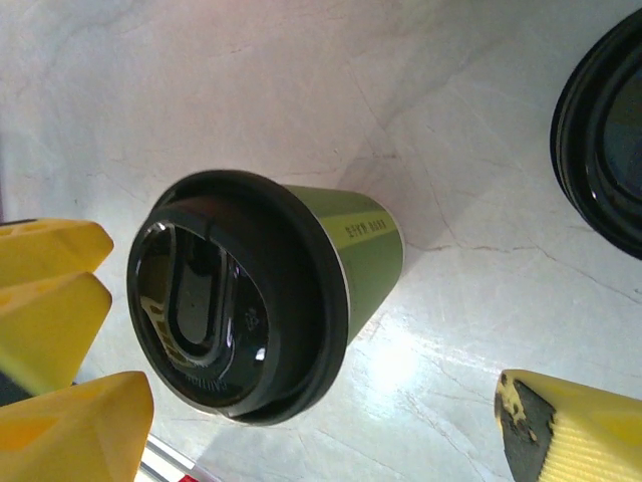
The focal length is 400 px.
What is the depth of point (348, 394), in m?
0.25
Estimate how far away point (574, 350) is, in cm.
18.2
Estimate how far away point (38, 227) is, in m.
0.18
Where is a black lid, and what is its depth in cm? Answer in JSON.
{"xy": [233, 303], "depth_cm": 11.5}
